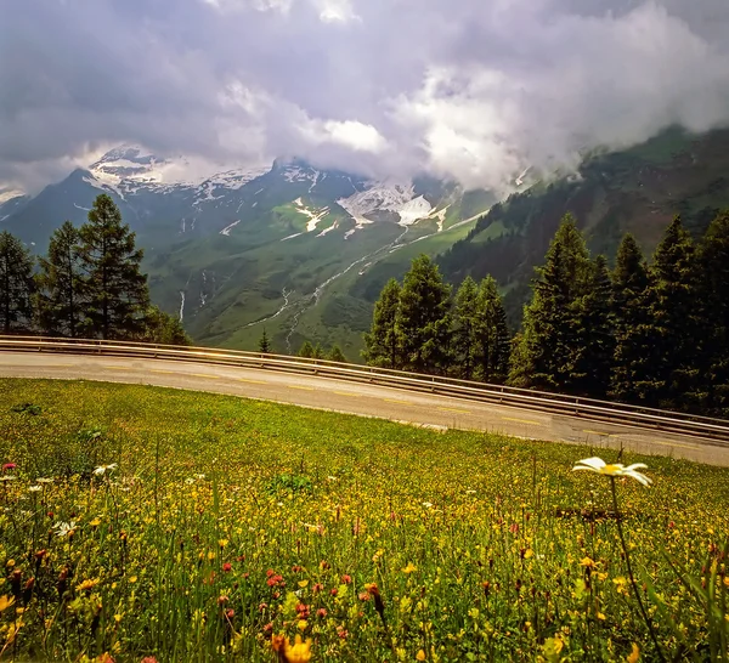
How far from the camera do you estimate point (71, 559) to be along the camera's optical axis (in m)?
2.89

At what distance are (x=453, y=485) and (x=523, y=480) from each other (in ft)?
9.68

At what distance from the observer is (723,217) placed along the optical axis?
33.0 meters

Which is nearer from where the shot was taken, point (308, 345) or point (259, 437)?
point (259, 437)

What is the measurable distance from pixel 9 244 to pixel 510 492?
61.1 metres

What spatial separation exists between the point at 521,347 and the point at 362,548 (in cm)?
3995

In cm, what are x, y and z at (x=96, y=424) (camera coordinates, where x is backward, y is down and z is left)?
(-1332, 298, 859)

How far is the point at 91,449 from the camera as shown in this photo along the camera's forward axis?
369 inches

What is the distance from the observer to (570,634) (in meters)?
2.39

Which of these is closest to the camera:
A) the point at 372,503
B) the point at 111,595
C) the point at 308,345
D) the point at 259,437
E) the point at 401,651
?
the point at 401,651

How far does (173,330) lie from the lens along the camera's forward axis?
7131 cm

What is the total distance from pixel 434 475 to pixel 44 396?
17845 mm

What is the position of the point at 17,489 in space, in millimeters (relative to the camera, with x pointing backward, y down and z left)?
(-4656, 1778, 3889)

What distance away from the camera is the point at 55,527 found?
3324 mm

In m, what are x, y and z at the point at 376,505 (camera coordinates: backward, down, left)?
(-6.24, 2.62, -0.17)

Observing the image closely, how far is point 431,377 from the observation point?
99.6ft

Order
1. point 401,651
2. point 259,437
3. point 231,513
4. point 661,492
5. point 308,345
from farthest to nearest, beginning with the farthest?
1. point 308,345
2. point 259,437
3. point 661,492
4. point 231,513
5. point 401,651

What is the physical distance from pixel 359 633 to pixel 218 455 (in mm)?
9807

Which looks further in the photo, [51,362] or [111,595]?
[51,362]

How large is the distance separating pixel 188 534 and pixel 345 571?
1572 mm

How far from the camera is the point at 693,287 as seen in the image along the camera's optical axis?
108ft

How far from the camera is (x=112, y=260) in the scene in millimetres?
42531
